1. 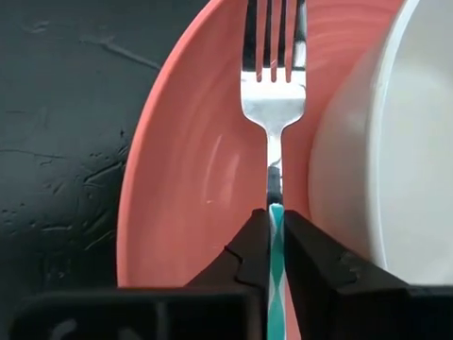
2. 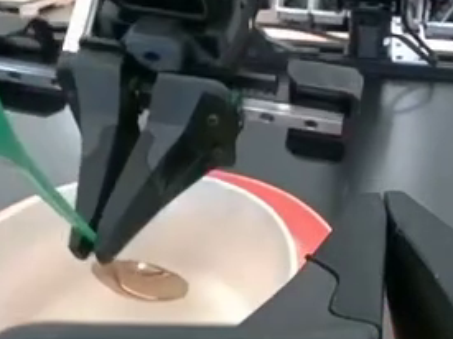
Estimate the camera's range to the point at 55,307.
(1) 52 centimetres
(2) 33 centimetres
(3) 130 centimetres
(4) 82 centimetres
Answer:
(2)
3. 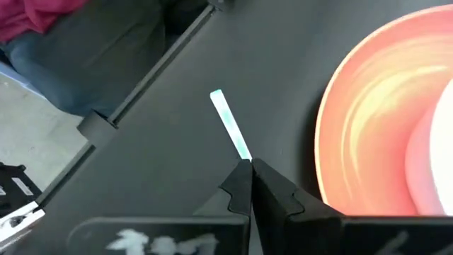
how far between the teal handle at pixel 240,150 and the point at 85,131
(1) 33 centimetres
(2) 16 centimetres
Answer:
(2)
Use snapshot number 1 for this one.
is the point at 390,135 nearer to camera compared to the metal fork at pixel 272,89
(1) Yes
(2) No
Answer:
(2)
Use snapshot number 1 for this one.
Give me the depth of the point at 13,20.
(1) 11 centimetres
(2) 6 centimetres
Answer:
(1)
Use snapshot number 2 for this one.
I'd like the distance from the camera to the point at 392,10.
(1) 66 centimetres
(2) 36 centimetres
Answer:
(1)
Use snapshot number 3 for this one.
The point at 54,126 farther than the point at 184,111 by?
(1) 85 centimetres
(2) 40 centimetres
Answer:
(1)
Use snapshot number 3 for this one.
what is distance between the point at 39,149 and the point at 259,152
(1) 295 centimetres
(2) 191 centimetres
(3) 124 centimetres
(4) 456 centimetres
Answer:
(3)
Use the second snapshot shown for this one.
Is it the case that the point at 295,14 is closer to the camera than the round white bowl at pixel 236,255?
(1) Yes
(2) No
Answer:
(2)
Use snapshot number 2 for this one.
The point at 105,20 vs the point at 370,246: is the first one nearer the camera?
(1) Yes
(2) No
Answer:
(2)
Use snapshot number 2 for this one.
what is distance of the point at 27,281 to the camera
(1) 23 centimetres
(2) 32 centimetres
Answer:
(2)
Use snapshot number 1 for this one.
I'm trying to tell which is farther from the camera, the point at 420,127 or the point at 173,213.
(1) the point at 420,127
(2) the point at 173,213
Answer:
(1)
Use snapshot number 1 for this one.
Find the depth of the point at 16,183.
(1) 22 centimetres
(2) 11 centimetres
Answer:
(2)
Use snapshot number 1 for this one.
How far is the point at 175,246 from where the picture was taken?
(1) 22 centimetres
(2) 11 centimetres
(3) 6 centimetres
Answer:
(2)
